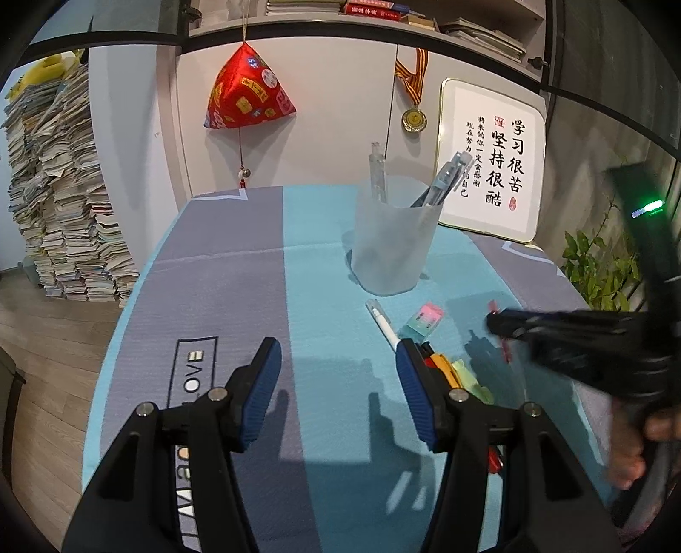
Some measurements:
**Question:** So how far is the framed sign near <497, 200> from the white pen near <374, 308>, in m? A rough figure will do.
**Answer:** About 0.27 meters

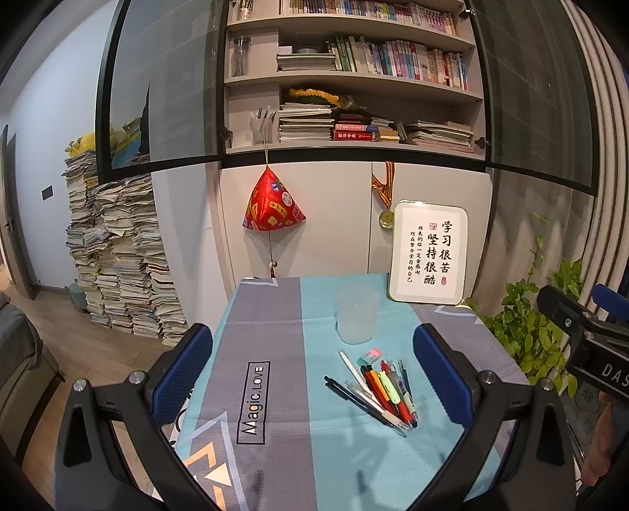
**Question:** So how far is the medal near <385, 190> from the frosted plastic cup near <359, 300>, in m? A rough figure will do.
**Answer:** About 0.50 meters

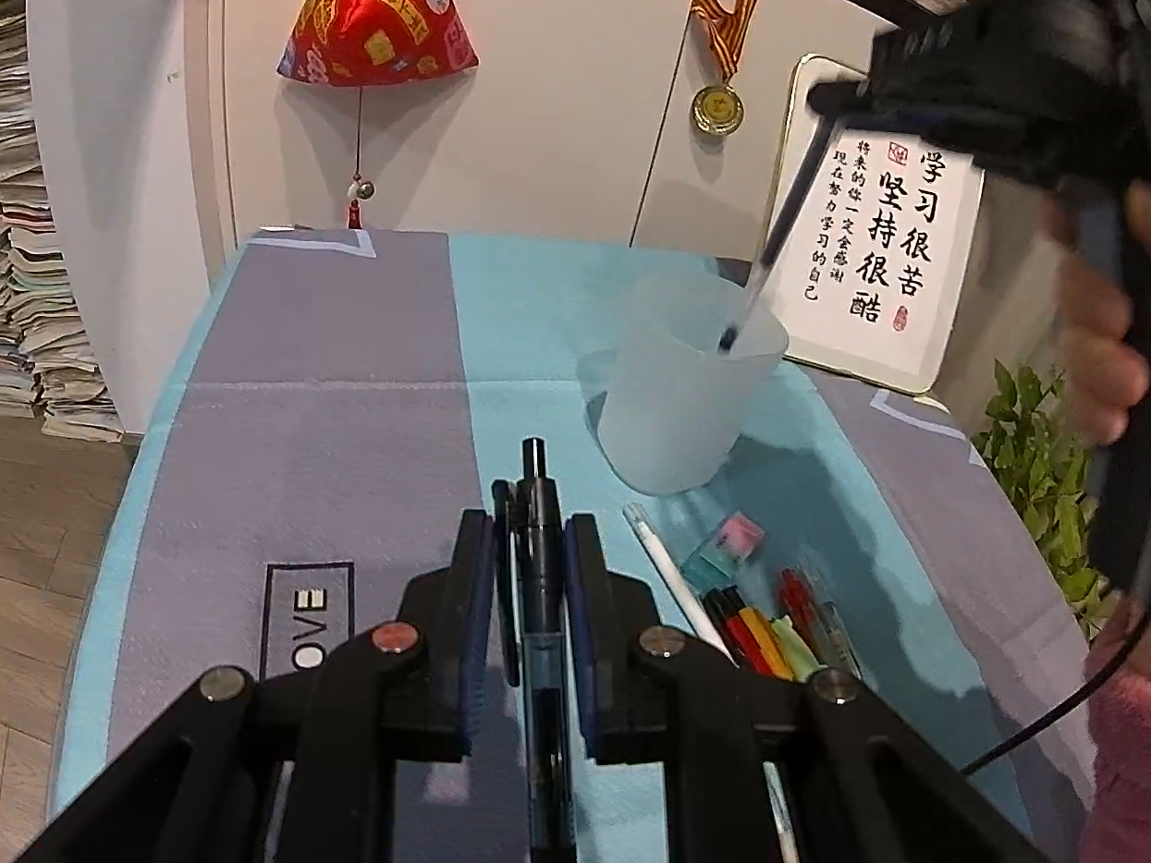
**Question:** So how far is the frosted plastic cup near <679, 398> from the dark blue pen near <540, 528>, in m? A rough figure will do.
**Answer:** About 0.14 meters

